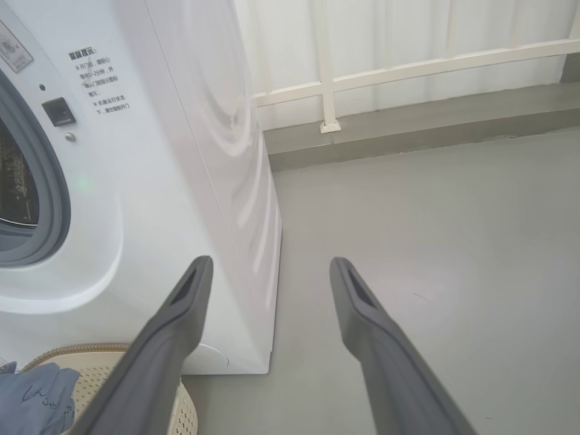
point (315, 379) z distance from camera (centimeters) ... 48.2
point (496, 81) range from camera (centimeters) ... 119.2
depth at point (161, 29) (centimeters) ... 24.8
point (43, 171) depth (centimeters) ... 27.8
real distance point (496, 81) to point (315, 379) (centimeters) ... 127.7
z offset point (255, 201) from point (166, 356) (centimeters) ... 46.0
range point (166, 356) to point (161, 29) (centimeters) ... 27.5
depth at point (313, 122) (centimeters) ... 124.5
